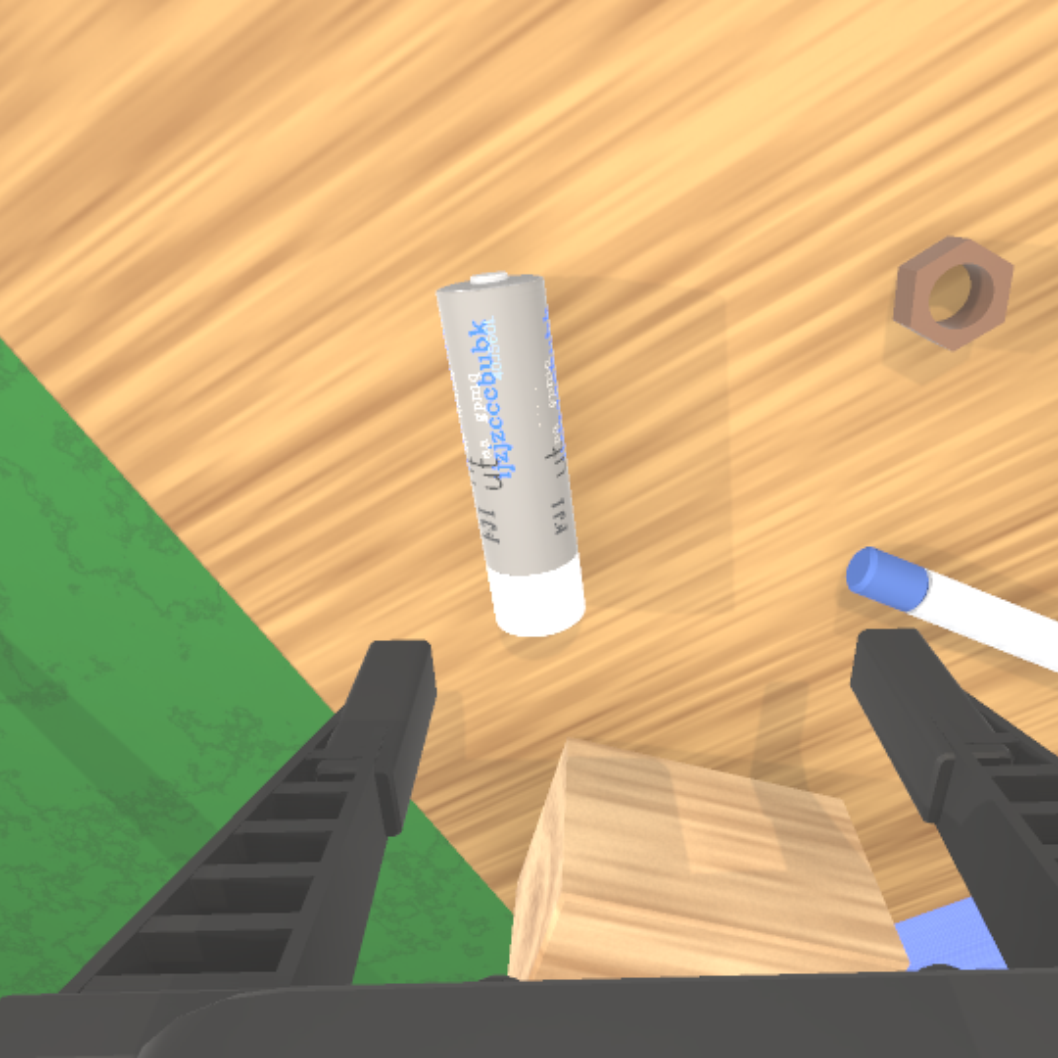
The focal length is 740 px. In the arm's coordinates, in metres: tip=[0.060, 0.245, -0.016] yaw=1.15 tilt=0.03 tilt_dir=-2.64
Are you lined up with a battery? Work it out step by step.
Battery: pixel (514, 447)
Spot straight below the gripper: (631, 555)
Error right in the image ≈ -0.021 m
Error up in the image ≈ 0.030 m
Image right, in the arm's axes = (cos(yaw), sin(yaw)) = (cos(1.15), sin(1.15)) = (0.408, 0.913)
Image up, in the arm's axes = (-sin(yaw), cos(yaw)) = (-0.913, 0.408)
Move = error right × image right + error up × image up = -0.021 × (0.408, 0.913) + 0.030 × (-0.913, 0.408) = (-0.036, -0.007) m
New position = tip + move = (0.060, 0.245) + (-0.036, -0.007) = (0.024, 0.238) m
Length of the move = √((-0.036)² + (-0.007)²) = 0.037 m
Lined up (within 0.02 m)? 0.037 ≥ 0.02, so no
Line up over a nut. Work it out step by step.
Nut: pixel (978, 302)
Spot straight below the gripper: (631, 555)
Error right in the image ≈ 0.060 m
Error up in the image ≈ 0.051 m
Image right, in the arm's axes = (cos(yaw), sin(yaw)) = (cos(1.15), sin(1.15)) = (0.408, 0.913)
Image up, in the arm's axes = (-sin(yaw), cos(yaw)) = (-0.913, 0.408)
Move = error right × image right + error up × image up = 0.060 × (0.408, 0.913) + 0.051 × (-0.913, 0.408) = (-0.022, 0.076) m
New position = tip + move = (0.060, 0.245) + (-0.022, 0.076) = (0.038, 0.321) m
Length of the move = √((-0.022)² + 0.076²) = 0.079 m
Lined up to begin with (within 0.02 m)? 0.079 ≥ 0.02, so no
